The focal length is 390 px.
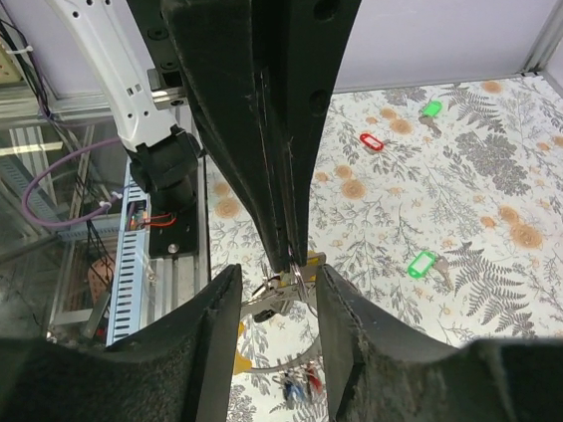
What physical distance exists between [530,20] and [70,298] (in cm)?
96.8

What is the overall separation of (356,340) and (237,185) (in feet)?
0.37

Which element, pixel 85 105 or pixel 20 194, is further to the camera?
pixel 85 105

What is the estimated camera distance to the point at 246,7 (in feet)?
0.32

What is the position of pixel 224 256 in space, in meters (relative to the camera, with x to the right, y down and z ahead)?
(-0.081, 0.065, 0.557)

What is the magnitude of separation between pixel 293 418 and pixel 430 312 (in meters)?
0.22

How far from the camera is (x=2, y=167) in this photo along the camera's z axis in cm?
67.0

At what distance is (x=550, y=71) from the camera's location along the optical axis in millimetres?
838

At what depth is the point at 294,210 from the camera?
15.6 cm

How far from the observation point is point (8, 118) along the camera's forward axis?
2.440ft

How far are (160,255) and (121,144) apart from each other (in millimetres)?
266

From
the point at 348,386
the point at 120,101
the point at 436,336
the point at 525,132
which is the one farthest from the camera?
the point at 525,132

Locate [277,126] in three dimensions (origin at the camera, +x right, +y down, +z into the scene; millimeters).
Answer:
(-1, -29, 137)

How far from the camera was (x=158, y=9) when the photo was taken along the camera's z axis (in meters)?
0.11

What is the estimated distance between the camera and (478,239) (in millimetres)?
572

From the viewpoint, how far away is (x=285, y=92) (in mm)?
125

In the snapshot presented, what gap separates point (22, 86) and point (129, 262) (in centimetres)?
51.8

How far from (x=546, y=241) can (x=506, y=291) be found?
11.7 centimetres

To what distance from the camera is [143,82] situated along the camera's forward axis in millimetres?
446

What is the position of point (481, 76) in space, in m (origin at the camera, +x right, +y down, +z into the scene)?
(0.449, -0.303, 0.877)

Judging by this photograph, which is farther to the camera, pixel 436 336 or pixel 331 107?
pixel 331 107

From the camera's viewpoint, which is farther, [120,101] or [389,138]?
[389,138]

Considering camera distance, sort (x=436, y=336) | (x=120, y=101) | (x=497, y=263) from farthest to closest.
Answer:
(x=497, y=263) > (x=436, y=336) > (x=120, y=101)
